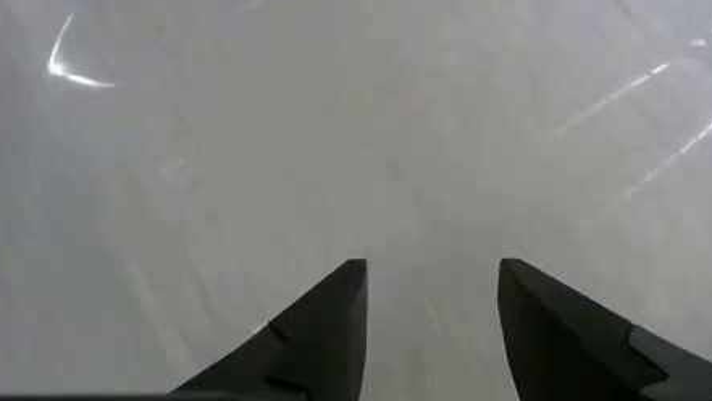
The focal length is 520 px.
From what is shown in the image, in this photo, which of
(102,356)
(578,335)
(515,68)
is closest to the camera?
(578,335)

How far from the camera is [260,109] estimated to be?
18.6cm

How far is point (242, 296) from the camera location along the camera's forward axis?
0.555 feet

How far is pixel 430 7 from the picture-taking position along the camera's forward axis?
7.70 inches

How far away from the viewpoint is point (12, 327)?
16.8cm

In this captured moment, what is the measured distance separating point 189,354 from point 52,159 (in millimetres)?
81

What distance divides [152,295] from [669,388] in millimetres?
150

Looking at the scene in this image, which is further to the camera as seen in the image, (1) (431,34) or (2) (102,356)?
(1) (431,34)

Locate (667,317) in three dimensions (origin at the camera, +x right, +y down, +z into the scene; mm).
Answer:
(101, 38, 163)

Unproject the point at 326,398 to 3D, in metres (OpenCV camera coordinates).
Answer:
(-0.003, 0.024, 0.063)

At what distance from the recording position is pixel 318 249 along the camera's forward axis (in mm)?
172

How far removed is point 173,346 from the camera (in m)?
0.166

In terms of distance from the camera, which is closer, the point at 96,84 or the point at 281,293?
the point at 281,293

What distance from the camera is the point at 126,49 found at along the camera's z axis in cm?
19.3

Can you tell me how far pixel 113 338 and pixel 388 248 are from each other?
8.9 centimetres

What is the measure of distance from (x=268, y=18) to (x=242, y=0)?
1.2cm

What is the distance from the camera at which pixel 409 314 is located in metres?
0.166

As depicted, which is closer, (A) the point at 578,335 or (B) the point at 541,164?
(A) the point at 578,335

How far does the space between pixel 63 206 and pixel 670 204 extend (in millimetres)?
203

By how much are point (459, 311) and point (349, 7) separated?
11.6cm

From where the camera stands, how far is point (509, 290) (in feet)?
0.327

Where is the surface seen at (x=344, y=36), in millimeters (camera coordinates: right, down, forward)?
(-4, -60, 193)

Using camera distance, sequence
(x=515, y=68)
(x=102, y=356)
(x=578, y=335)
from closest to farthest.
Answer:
(x=578, y=335) → (x=102, y=356) → (x=515, y=68)
